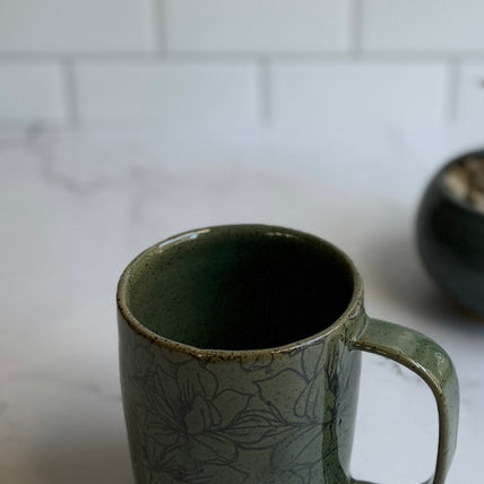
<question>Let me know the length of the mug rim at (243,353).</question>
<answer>89 mm.</answer>
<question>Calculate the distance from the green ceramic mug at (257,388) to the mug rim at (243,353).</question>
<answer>14 mm.</answer>
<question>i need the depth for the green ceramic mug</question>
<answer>476 mm.</answer>
